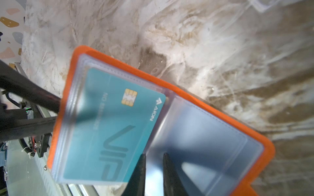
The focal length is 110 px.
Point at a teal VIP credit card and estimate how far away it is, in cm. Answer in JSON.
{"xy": [110, 127], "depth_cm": 7.9}
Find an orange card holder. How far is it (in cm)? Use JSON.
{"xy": [269, 156], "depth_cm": 6.6}
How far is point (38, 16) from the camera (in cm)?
28.5
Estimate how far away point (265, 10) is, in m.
0.07
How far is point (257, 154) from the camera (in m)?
0.07
